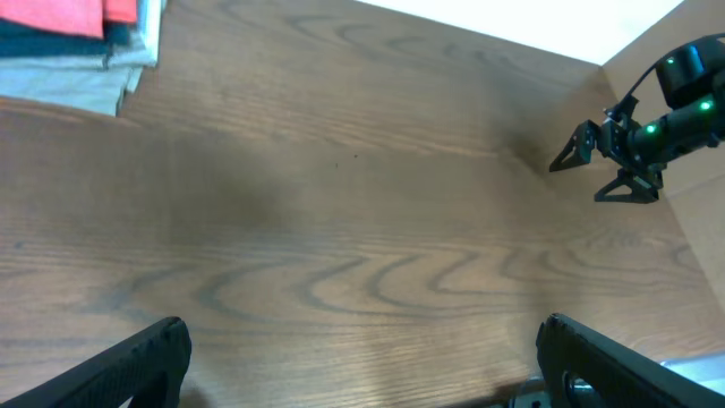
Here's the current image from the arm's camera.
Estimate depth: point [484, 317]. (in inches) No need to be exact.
Roughly 21 inches.
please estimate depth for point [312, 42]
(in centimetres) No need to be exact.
Roughly 63 centimetres.
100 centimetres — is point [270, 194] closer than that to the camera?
Yep.
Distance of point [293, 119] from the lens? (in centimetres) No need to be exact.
Roughly 56 centimetres.
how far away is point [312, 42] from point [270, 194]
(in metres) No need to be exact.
Roughly 0.30 metres.
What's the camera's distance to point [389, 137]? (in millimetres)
Roughly 612 millimetres.
